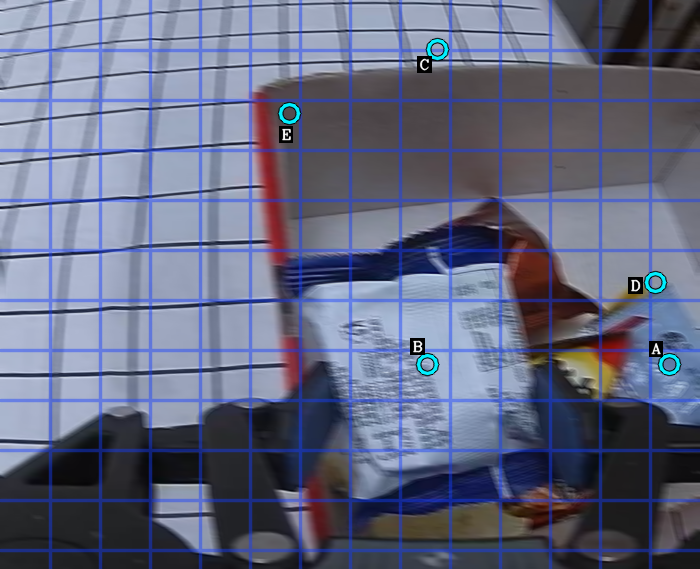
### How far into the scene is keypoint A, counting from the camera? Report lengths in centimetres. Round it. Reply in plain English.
26 cm, roughly.

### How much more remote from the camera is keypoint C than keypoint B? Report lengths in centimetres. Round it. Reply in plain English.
About 29 cm further away.

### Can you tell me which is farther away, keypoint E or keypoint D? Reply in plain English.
keypoint D

